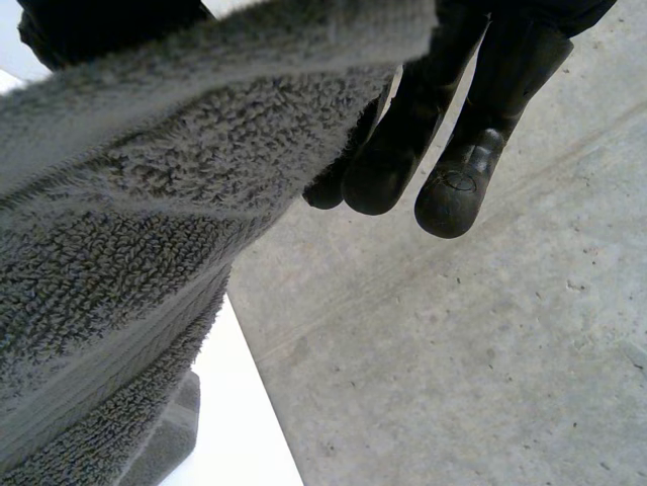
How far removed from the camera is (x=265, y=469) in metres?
0.660

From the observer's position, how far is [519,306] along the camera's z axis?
0.642 m

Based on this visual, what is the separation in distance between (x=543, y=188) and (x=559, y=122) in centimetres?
12.5

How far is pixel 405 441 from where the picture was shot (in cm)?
65.9

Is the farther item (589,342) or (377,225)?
(377,225)

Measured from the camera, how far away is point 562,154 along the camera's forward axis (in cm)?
67.2

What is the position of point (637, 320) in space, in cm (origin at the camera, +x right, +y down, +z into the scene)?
(46.1, 11.7, 57.3)

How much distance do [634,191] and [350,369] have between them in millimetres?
547

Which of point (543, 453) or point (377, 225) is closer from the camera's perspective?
point (543, 453)

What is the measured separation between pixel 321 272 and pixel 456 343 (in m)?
0.284

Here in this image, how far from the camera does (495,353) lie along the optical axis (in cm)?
63.8

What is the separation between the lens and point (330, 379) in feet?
2.426

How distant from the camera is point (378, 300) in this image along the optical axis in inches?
29.11

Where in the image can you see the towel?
(132, 233)

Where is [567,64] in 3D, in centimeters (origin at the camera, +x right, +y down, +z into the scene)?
(44.2, -31.3, 70.4)

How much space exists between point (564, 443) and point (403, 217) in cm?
43.3

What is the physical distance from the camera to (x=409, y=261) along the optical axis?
2.406 ft
